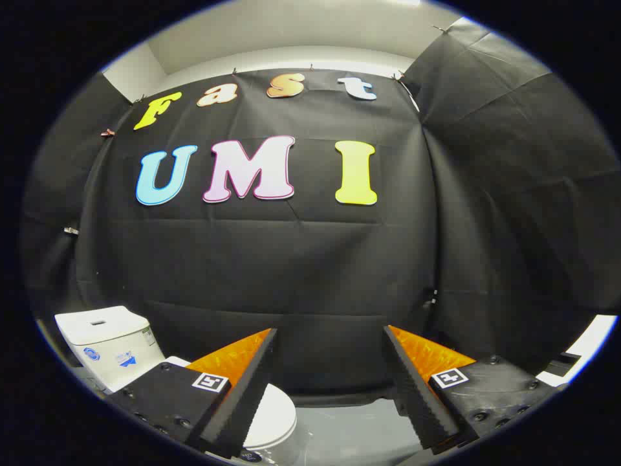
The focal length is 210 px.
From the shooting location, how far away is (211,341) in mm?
639

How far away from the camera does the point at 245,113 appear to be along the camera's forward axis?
2.840 ft

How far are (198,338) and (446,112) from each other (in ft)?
5.158

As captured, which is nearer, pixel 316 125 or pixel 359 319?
pixel 359 319

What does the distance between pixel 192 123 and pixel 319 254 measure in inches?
39.51

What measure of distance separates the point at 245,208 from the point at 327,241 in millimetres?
335

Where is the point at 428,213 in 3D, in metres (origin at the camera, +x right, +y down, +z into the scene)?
(0.520, -0.106, 0.835)

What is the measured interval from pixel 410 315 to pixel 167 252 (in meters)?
1.043

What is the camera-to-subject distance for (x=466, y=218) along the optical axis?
0.702 metres

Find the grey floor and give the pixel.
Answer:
(356,430)

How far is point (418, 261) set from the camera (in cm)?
78.9

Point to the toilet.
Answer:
(124, 363)

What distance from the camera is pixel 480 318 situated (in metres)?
0.563

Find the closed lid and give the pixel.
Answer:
(275, 415)

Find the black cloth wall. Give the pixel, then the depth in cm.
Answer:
[299,284], 72.0 cm

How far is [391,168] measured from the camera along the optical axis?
864 mm

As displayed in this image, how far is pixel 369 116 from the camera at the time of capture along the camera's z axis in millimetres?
926

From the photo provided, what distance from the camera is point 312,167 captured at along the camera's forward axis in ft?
2.704

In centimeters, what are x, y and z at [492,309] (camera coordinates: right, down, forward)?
(67.7, 32.7, 52.5)

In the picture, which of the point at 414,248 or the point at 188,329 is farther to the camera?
the point at 414,248
